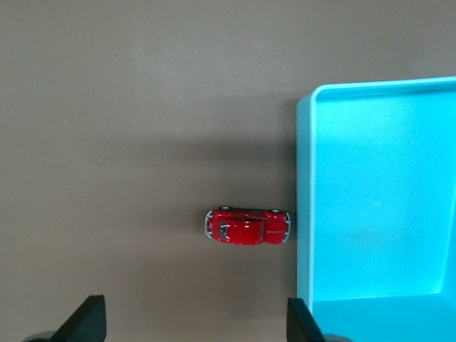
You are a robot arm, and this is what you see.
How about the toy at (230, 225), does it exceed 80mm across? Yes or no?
No.
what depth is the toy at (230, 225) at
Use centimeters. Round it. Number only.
40
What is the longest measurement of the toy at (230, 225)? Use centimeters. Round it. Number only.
12
